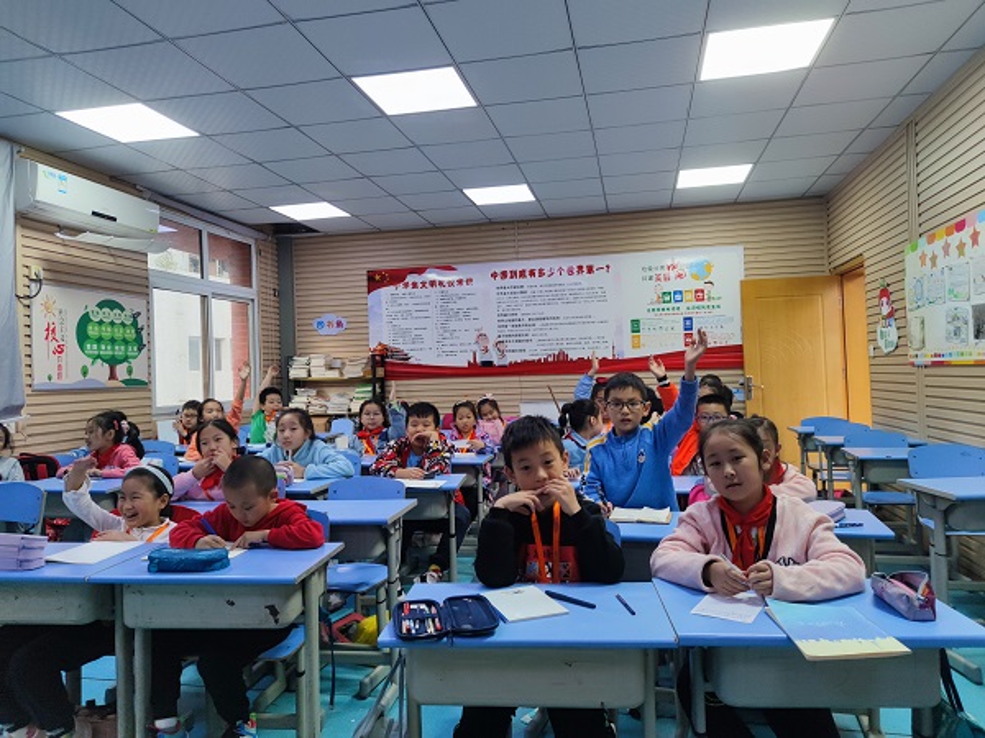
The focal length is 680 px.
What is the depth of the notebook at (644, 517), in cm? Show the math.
Endpoints: (610, 515), (672, 516)
Actual size ≈ 22.2 cm
Size in the image = √((672 − 610)² + (516 − 515)²) = 62 px
Distance from the camera = focal length × actual size / size in the image = 680 × 22.2 / 62 = 243.5 cm
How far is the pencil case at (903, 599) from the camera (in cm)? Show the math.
Endpoints: (874, 594), (934, 594)
Actual size ≈ 13.0 cm
Size in the image = 934 − 874 = 60 px
Distance from the camera = focal length × actual size / size in the image = 680 × 13.0 / 60 = 147.3 cm
